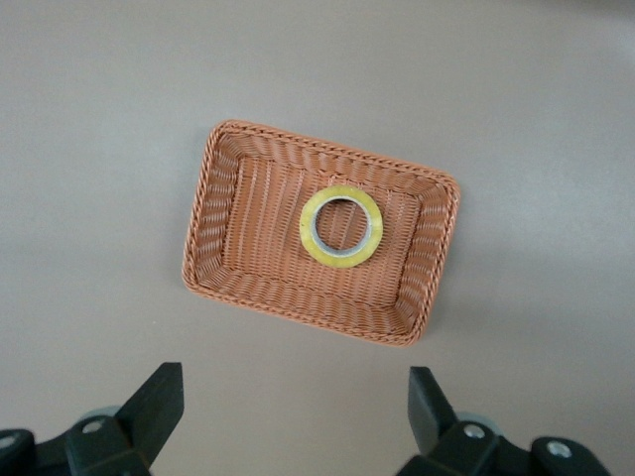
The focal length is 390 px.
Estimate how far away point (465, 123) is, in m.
0.55
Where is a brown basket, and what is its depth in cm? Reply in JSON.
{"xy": [248, 260], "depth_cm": 58.3}
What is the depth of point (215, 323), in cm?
59.7
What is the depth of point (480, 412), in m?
0.59
